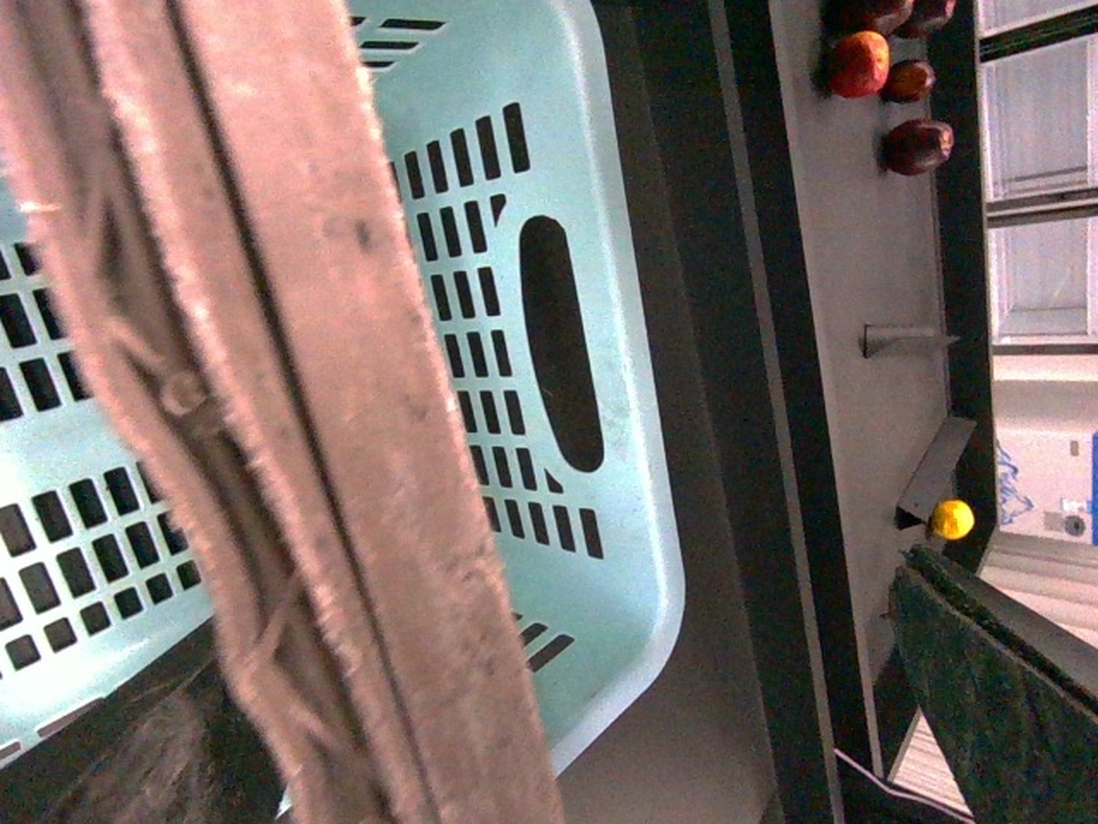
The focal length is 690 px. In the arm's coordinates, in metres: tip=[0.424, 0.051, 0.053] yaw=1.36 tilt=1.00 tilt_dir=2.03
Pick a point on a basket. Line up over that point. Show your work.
Basket: at (567, 206)
Going straight down, the gripper lands at: (25, 464)
Offset right in the picture ≈ 0.119 m
Offset up in the picture ≈ 0.104 m
Picture right, in the arm's axes = (cos(yaw), sin(yaw)) = (cos(1.36), sin(1.36)) = (0.209, 0.978)
Picture up, in the arm's axes = (-sin(yaw), cos(yaw)) = (-0.978, 0.209)
Move = offset right × picture right + offset up × picture up = 0.119 × (0.209, 0.978) + 0.104 × (-0.978, 0.209) = (-0.077, 0.138) m
New position = tip + move = (0.424, 0.051) + (-0.077, 0.138) = (0.347, 0.189) m
Length of the move = √((-0.077)² + 0.138²) = 0.158 m
Lined up before the move (within 0.02 m)? 0.158 ≥ 0.02, so no
